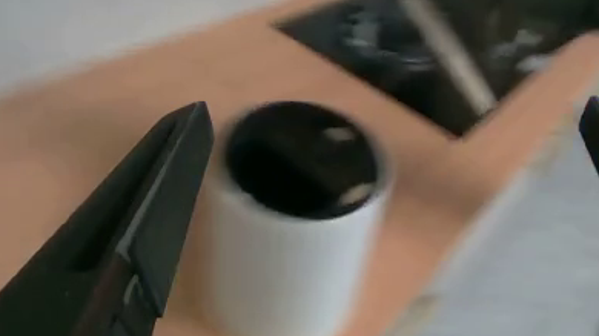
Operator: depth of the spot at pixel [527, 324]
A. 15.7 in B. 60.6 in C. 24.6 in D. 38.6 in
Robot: B
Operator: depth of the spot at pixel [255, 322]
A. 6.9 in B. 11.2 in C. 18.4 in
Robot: C
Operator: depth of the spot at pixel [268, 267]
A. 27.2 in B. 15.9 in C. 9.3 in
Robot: B
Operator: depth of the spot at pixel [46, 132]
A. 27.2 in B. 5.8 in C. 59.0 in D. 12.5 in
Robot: A
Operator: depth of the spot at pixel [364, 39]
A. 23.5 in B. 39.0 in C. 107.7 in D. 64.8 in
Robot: B
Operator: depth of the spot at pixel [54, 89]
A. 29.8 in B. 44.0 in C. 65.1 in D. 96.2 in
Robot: A
